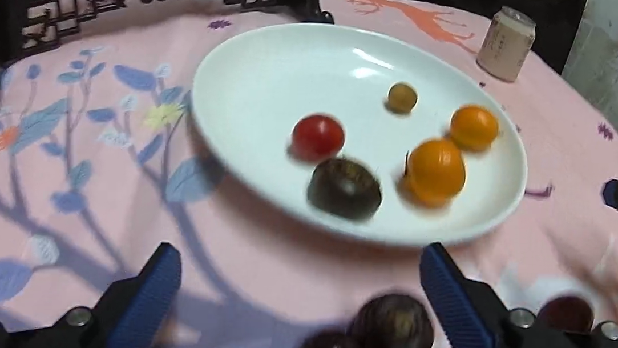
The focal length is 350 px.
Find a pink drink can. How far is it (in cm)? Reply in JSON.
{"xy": [506, 45], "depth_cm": 38.2}
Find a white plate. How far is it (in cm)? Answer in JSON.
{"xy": [254, 80], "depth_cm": 27.9}
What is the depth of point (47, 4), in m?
0.261
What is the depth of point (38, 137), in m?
0.209
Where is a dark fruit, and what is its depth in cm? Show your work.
Pixel: (345, 186)
Endpoints: (312, 175), (381, 202)
Size in pixels = sqrt((381 - 312)^2 + (202 - 175)^2) = 74 px
Real size: about 4.2 cm
Distance from the camera = focal length * real size / size in pixels = 350 * 4.2 / 74 = 19.9 cm
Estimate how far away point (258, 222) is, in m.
0.192
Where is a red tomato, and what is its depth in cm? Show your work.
Pixel: (318, 135)
Endpoints: (290, 150), (341, 125)
Size in pixels = sqrt((341 - 290)^2 + (150 - 125)^2) = 57 px
Real size: about 3.5 cm
Distance from the camera = focal length * real size / size in pixels = 350 * 3.5 / 57 = 21.5 cm
